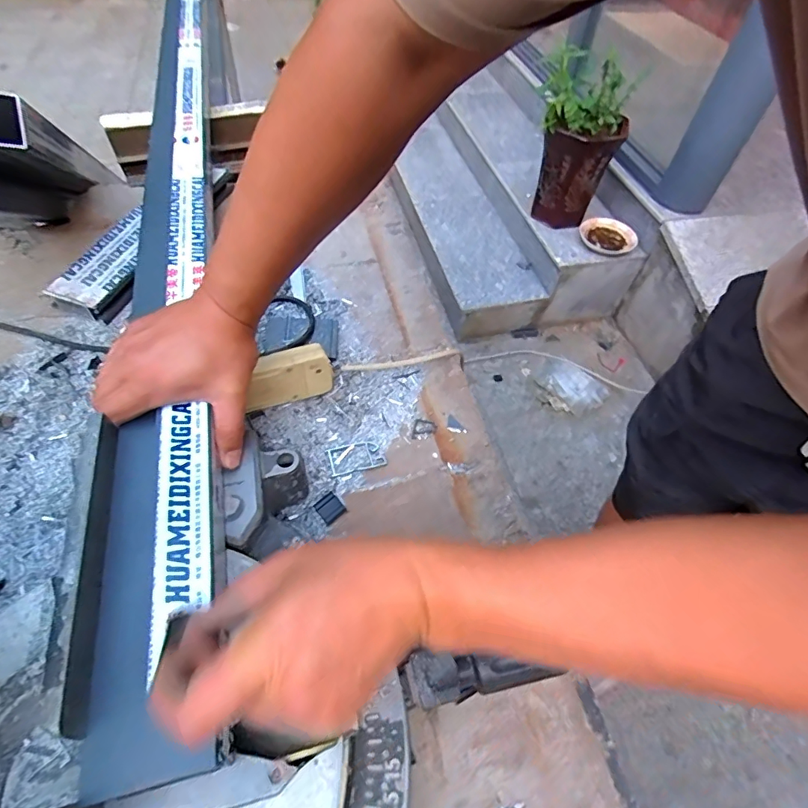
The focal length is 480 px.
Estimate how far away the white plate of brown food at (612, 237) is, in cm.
152.1
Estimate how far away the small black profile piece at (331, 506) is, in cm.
48.9
